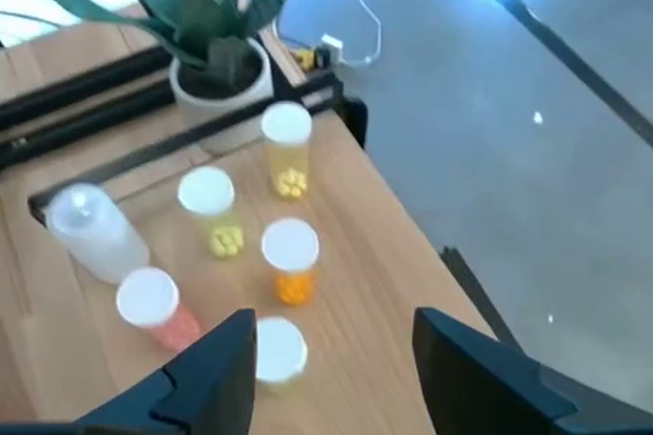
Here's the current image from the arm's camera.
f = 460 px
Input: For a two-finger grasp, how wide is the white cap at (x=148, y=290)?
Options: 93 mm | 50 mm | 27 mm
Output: 27 mm
